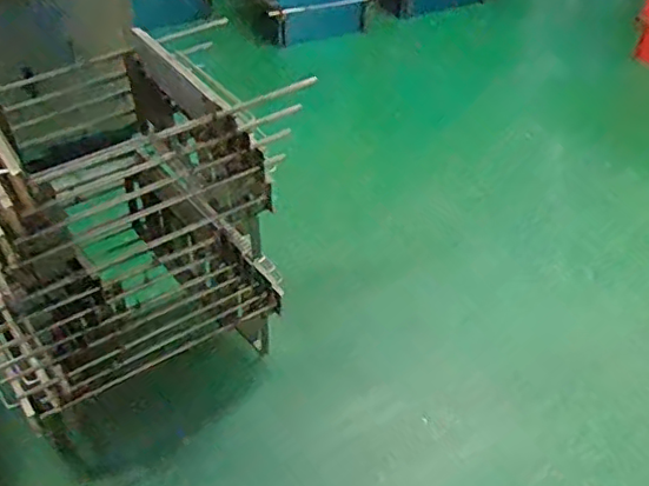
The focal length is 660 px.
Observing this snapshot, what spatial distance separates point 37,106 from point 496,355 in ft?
4.818

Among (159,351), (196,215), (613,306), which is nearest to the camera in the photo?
(196,215)

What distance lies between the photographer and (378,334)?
1985 millimetres

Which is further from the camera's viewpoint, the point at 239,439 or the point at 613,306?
the point at 613,306

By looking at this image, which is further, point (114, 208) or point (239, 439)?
point (239, 439)

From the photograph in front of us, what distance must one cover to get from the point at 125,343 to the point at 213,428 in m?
0.465

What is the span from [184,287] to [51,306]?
1.090 feet

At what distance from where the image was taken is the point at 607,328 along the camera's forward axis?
224.1cm

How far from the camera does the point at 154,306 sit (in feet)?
4.991

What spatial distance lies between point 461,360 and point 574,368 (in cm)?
33.8

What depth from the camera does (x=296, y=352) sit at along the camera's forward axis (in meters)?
1.909

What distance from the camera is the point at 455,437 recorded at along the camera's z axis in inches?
69.76

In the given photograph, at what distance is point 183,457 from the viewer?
1.780 m

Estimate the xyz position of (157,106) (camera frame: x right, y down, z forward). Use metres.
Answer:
(-0.433, -0.353, 1.712)

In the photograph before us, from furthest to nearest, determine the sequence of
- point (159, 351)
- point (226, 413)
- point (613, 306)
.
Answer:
point (613, 306) > point (226, 413) > point (159, 351)

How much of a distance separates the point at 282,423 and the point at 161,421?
34.5 cm

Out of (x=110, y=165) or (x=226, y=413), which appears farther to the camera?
(x=226, y=413)

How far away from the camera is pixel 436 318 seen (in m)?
2.126

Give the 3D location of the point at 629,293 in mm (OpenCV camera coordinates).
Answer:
(1094, 185, 2468)

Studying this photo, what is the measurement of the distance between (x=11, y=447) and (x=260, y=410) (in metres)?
0.667

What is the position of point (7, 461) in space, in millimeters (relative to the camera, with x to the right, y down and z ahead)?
(-766, 529, 1537)

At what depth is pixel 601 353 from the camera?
211.7 centimetres

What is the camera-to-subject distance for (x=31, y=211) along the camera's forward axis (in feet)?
3.907
